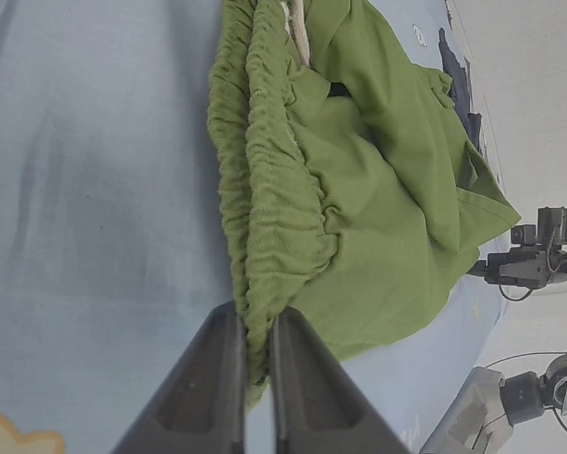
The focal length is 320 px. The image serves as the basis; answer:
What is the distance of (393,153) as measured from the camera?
18.6cm

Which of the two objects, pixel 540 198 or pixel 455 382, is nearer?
pixel 455 382

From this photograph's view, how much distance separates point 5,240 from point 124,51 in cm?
7.7

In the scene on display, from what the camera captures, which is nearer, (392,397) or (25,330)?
(25,330)

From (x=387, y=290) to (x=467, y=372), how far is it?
0.47m

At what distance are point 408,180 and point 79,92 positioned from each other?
178 millimetres

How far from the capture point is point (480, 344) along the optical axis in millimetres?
580

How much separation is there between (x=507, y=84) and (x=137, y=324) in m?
1.14

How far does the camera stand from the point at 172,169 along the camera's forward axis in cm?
11.7

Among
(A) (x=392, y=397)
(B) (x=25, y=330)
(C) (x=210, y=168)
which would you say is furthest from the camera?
(A) (x=392, y=397)

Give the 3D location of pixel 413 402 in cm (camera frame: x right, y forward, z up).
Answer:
(12.1, 29.2, -16.9)

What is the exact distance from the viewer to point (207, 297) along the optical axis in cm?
12.8

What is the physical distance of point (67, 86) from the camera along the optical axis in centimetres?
8.4

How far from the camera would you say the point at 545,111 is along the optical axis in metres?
0.77

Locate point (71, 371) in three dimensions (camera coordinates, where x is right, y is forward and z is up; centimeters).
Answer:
(-6.2, 8.7, -4.7)

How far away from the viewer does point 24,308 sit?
7.7 centimetres

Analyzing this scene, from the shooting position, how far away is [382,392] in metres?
0.24

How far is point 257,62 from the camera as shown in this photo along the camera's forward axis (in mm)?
106

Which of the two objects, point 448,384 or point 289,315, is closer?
point 289,315

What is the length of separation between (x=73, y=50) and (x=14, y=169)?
0.148 feet

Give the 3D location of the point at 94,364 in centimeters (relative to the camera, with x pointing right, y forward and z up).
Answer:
(-5.7, 9.2, -4.6)

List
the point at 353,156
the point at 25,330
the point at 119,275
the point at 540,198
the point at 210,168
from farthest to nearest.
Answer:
the point at 540,198 → the point at 353,156 → the point at 210,168 → the point at 119,275 → the point at 25,330

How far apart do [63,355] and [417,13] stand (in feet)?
2.32
